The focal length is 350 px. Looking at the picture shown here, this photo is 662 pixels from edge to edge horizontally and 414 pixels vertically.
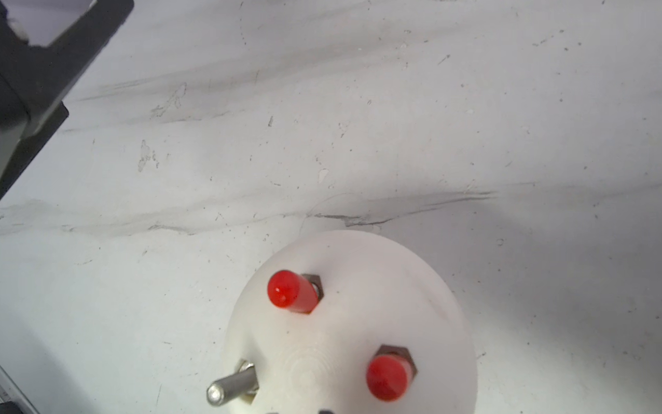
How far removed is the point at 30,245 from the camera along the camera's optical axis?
1.080 ft

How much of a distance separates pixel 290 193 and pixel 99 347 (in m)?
0.213

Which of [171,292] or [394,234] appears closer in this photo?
[394,234]

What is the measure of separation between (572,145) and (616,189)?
0.107 ft

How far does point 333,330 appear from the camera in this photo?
0.123 meters

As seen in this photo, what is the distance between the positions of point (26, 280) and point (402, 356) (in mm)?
392

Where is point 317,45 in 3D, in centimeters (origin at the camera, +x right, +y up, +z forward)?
(-1.3, 12.2, 29.6)

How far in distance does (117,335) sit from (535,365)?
31.1 cm

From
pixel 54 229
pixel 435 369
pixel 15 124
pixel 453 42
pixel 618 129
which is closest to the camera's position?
pixel 15 124

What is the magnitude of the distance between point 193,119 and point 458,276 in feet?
0.818

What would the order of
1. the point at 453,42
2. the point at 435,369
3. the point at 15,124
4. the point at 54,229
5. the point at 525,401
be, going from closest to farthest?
1. the point at 15,124
2. the point at 435,369
3. the point at 525,401
4. the point at 453,42
5. the point at 54,229

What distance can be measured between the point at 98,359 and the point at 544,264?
13.65 inches

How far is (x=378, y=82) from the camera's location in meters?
0.274

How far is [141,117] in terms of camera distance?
1.079 feet

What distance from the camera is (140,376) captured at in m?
0.264

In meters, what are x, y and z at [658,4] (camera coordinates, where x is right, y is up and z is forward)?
(0.194, 0.112, 0.240)

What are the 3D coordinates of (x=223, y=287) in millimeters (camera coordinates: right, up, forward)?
(-86, -60, 265)

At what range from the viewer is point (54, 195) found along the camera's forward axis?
0.336 meters

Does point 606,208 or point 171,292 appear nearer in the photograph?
point 606,208

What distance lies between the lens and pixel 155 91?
0.331 meters

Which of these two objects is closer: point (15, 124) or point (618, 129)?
point (15, 124)

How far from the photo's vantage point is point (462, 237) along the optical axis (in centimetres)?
23.3

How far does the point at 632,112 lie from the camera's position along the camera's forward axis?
0.228 meters
